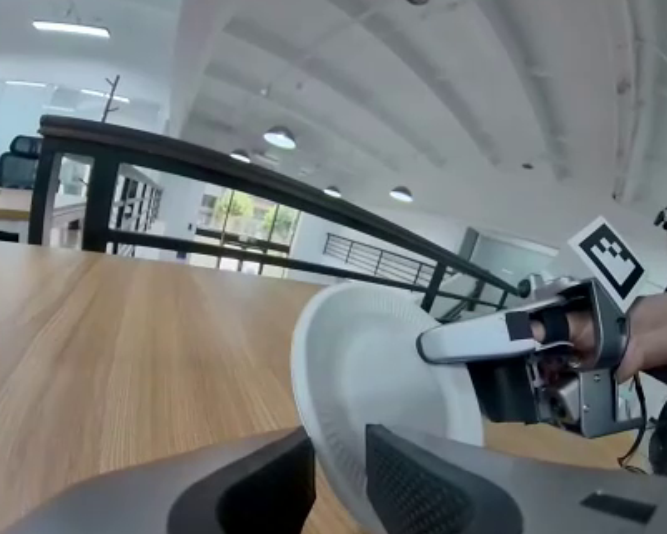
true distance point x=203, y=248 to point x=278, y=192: 9.9 inches
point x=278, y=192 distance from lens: 27.1 inches
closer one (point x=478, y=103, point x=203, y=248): Point x=203, y=248
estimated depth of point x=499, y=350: 5.9 inches
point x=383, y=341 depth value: 6.8 inches
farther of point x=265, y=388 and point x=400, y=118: Point x=400, y=118
